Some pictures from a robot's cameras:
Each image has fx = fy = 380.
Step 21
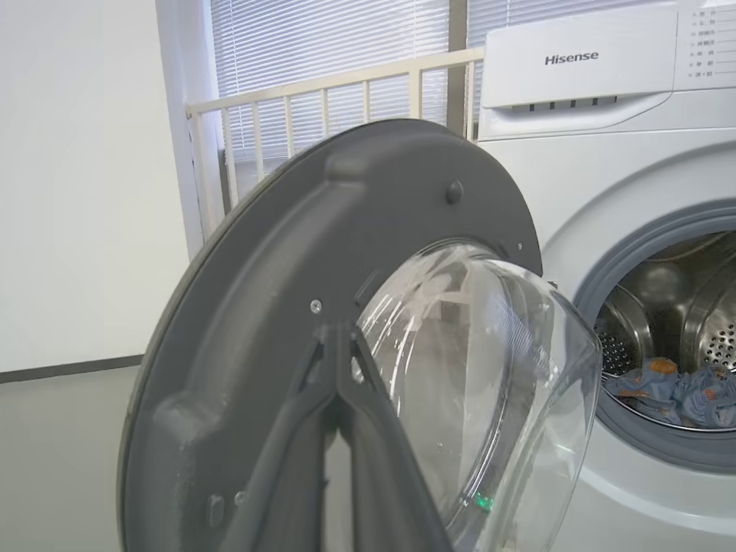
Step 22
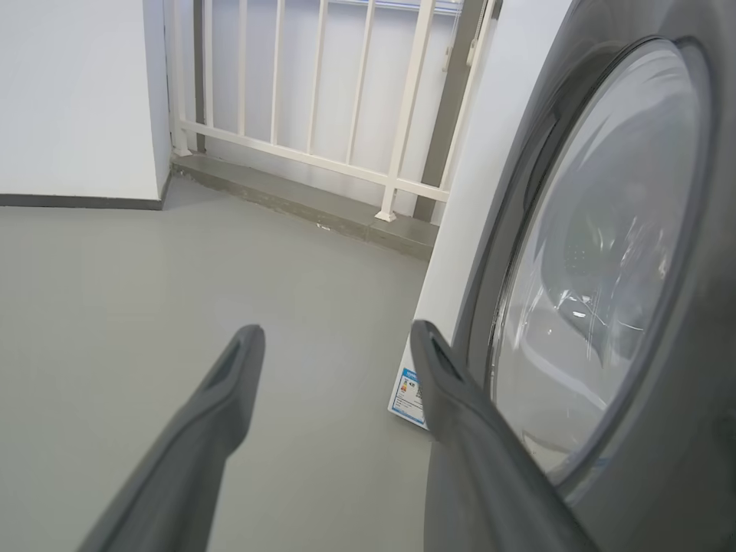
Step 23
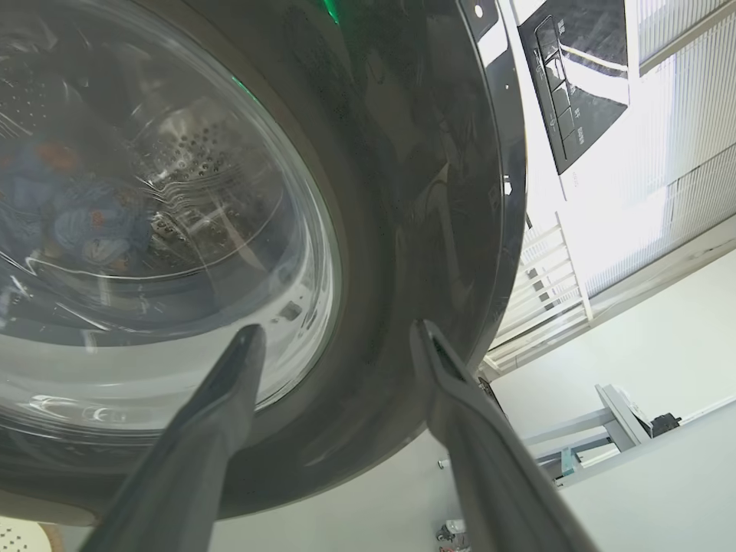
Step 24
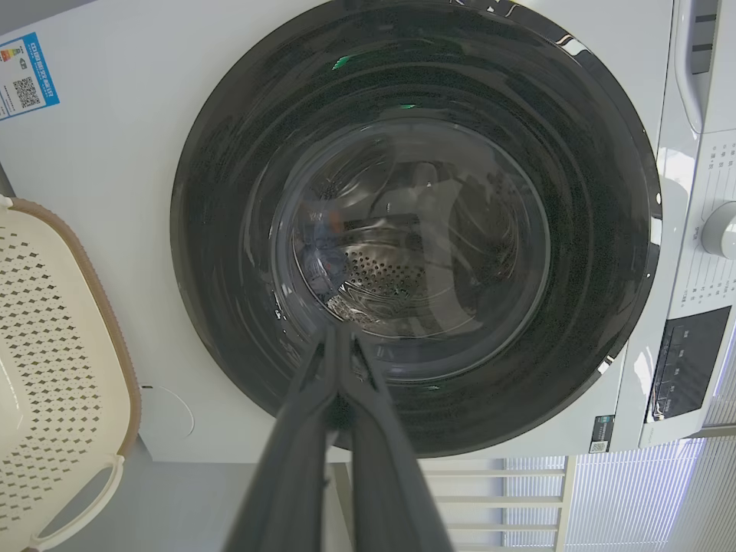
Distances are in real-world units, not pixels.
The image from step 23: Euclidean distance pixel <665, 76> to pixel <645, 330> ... 131.8 cm.
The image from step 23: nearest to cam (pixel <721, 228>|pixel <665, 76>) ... Pixel <665, 76>.
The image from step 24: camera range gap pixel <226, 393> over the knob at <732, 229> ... 13.6 cm.
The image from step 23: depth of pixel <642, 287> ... 215.8 cm.
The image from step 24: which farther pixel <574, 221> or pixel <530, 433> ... Pixel <530, 433>.
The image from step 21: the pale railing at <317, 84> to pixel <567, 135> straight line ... 103.0 cm.
